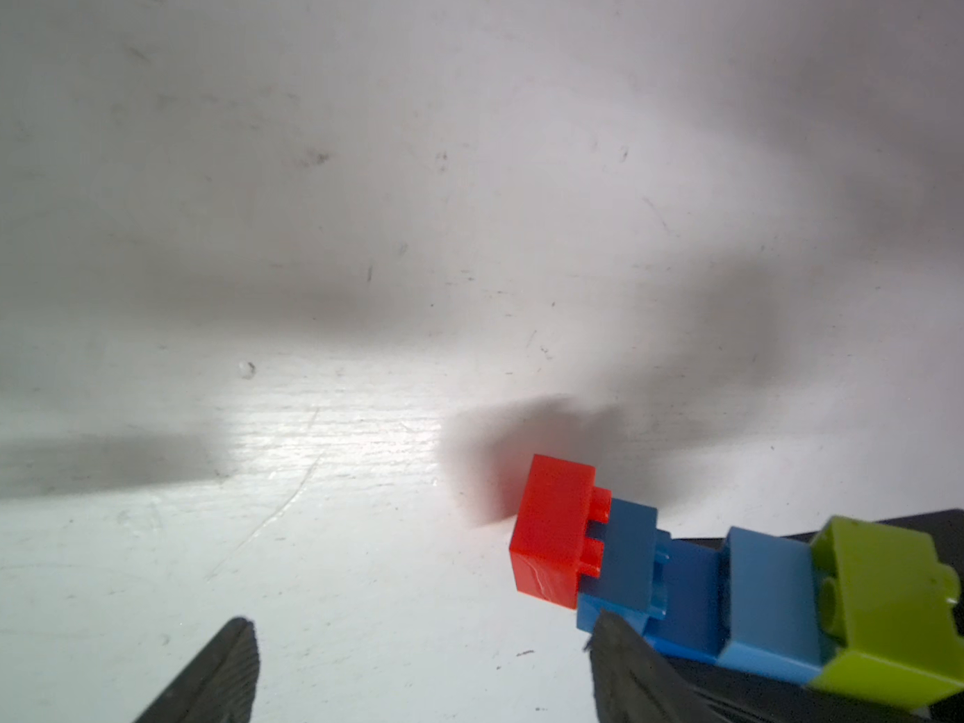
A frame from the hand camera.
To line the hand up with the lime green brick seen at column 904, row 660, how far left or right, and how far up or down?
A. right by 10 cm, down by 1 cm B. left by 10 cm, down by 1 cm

A

